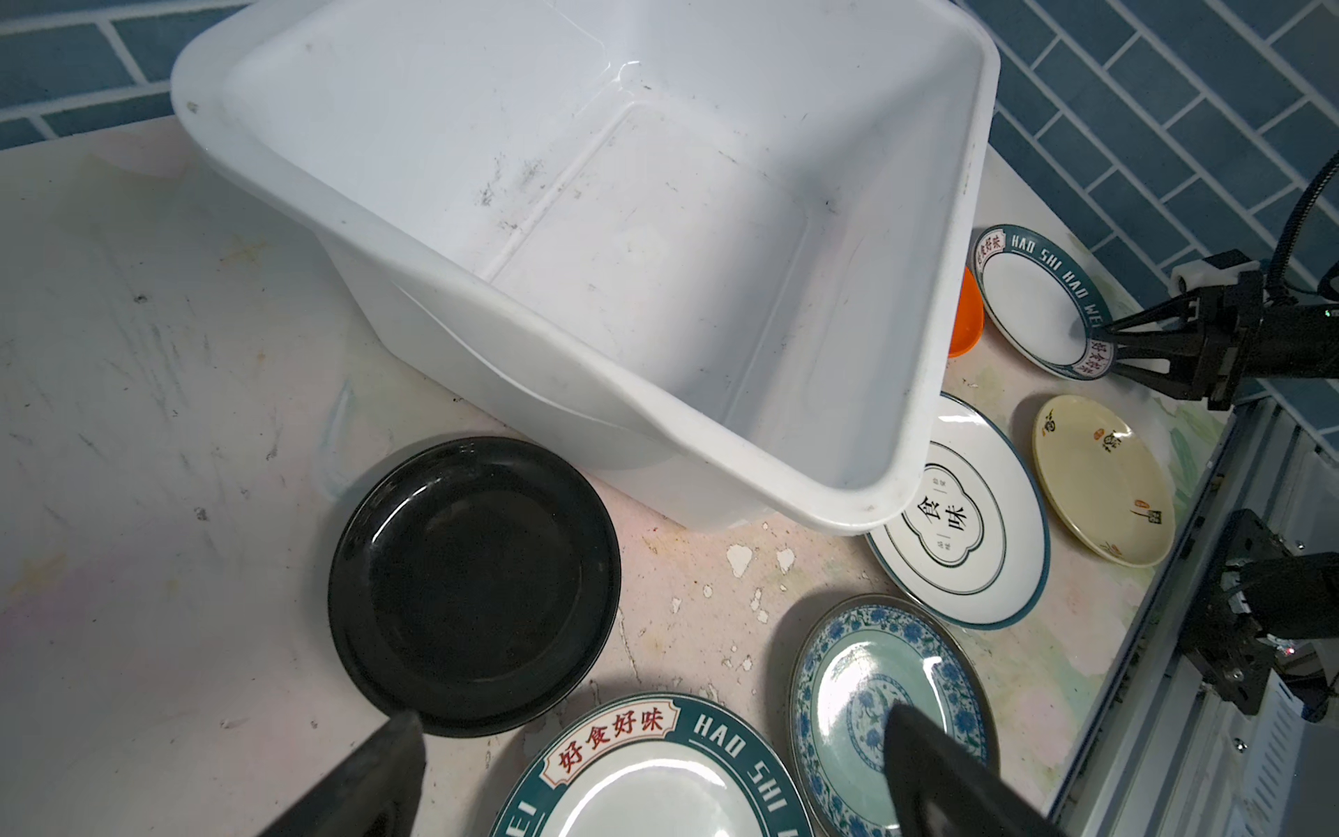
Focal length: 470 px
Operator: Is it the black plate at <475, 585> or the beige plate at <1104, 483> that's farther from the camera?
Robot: The beige plate.
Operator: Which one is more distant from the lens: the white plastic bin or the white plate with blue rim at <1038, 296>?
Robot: The white plate with blue rim.
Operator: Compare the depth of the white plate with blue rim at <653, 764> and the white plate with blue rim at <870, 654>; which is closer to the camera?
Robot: The white plate with blue rim at <653, 764>.
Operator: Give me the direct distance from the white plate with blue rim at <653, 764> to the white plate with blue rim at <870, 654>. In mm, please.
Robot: 160 millimetres.
